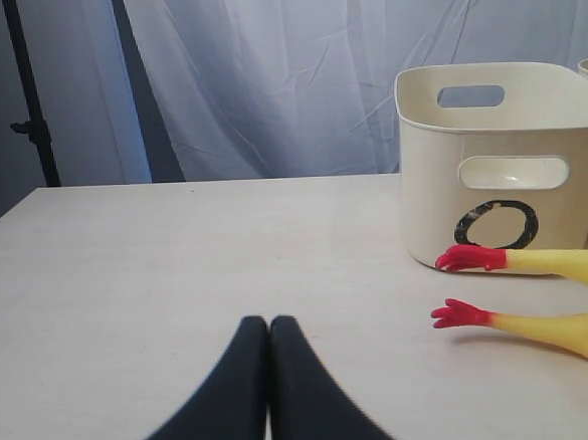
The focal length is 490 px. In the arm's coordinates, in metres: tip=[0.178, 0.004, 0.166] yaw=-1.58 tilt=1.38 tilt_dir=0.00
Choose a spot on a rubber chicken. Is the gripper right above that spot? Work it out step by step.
Rubber chicken: at (566, 332)
Where the gripper would land: below the picture
Gap right in the picture ≈ 0.198 m
Gap up in the picture ≈ 0.172 m
Picture right, in the arm's axes = (cos(yaw), sin(yaw)) = (cos(-1.58), sin(-1.58)) = (-0.009, -1.000)
Picture up, in the arm's axes = (-sin(yaw), cos(yaw)) = (1.000, -0.009)
Move = gap right × picture right + gap up × picture up = 0.198 × (-0.009, -1.000) + 0.172 × (1.000, -0.009) = (0.170, -0.200) m
Target = tip + move = (0.178, 0.004) + (0.170, -0.200) = (0.348, -0.196) m
Length of the move = √(0.170² + (-0.200)²) = 0.262 m
Lined up (within 0.02 m)? 0.262 ≥ 0.02, so no
